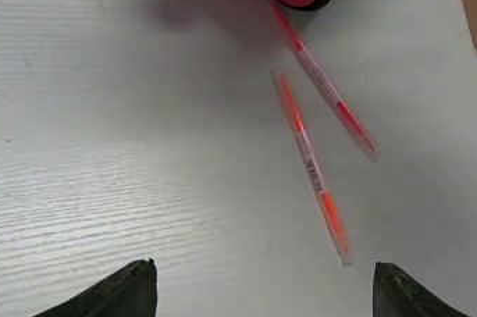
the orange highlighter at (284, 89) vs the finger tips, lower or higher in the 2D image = higher
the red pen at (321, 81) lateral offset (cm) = right by 3.4
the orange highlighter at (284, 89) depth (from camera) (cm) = 40.1
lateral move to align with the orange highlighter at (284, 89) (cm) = right by 0.6
